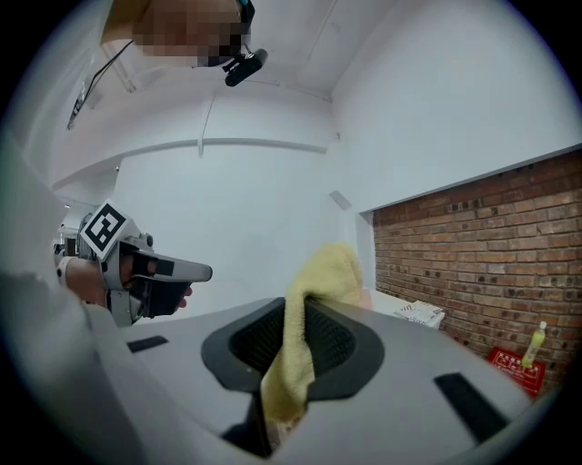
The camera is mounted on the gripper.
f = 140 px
Camera distance of the yellow cloth? Tell me briefly.
About 112 mm.

How far is pixel x=294, y=147 away from pixel x=255, y=183? Tell me briefly.
Roughly 553 mm in a straight line.

